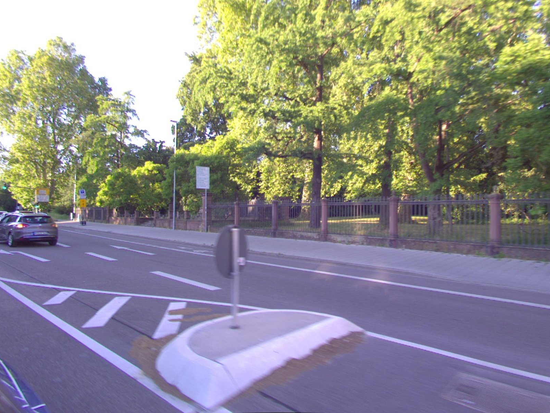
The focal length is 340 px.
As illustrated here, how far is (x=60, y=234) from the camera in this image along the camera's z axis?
49.2 ft

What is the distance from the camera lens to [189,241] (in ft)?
61.7

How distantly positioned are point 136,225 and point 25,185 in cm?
3458

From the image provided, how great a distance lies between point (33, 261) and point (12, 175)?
2638 inches

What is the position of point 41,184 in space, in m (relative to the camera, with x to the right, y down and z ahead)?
(-39.80, -3.69, 59.48)

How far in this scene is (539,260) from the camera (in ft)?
33.3

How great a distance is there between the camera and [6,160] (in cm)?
5390

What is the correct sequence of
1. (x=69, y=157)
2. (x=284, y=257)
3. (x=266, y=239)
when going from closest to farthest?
(x=284, y=257) < (x=266, y=239) < (x=69, y=157)

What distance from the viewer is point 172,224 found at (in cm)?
2904

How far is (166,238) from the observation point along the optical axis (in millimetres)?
20818

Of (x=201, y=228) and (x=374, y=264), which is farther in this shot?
(x=201, y=228)

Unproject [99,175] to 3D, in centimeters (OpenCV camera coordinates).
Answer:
(-2280, -398, 4524)

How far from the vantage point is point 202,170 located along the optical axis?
24186mm

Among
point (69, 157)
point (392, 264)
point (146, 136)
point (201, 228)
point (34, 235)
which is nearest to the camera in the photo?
point (392, 264)

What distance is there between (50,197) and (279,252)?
61027 mm

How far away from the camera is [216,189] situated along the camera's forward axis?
25589 millimetres

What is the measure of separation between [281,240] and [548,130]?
1189cm

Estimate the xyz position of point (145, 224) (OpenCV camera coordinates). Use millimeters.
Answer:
(-13131, 1776, 35160)

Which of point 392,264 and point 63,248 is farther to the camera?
point 63,248

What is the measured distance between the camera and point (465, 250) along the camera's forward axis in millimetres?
11743

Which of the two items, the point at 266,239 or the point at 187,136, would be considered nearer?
the point at 266,239

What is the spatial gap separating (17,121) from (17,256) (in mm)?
46901

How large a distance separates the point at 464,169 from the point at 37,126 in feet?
191
